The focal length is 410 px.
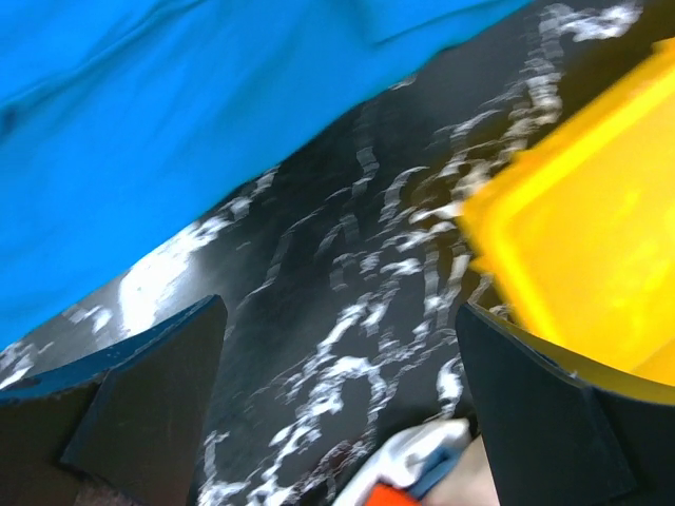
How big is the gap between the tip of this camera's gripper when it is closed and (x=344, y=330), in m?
0.131

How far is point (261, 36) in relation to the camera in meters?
0.213

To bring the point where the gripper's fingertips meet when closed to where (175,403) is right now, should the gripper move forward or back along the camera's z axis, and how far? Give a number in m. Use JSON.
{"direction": "back", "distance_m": 0.042}

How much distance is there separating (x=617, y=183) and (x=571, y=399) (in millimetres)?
285

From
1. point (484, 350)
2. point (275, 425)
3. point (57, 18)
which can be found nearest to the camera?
point (484, 350)

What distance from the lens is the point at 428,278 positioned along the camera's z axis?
28.2 cm

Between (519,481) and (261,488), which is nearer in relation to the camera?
(519,481)

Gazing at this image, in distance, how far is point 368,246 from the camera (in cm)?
26.6

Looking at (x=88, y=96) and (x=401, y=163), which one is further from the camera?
(x=401, y=163)

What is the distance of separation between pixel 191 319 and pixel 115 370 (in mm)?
37

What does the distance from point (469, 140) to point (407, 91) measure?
0.172 ft

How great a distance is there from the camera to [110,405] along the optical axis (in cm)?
7.7

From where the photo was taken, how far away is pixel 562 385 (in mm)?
78

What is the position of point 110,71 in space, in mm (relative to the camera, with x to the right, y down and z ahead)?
(-111, -90, 196)

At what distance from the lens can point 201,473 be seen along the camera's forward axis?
0.279 meters

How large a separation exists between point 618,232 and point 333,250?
220 mm

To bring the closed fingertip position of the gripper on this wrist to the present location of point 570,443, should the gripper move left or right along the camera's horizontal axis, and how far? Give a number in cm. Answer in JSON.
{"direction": "right", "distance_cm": 4.4}

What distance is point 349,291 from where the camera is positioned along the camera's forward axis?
27.1 cm

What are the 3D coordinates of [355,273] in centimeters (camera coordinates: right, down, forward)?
(0.9, 1.0, 26.9)

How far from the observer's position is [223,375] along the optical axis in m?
0.265

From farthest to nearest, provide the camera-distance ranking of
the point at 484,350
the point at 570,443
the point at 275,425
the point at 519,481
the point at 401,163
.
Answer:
the point at 275,425, the point at 401,163, the point at 484,350, the point at 519,481, the point at 570,443

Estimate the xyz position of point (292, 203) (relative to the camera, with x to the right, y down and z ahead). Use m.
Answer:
(-0.029, -0.032, 0.248)

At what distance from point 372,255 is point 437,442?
146 millimetres

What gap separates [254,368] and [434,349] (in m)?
0.127

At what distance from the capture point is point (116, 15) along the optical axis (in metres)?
0.189

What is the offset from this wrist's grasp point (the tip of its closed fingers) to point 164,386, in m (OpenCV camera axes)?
(-0.042, 0.012, -0.049)

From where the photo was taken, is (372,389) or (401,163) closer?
(401,163)
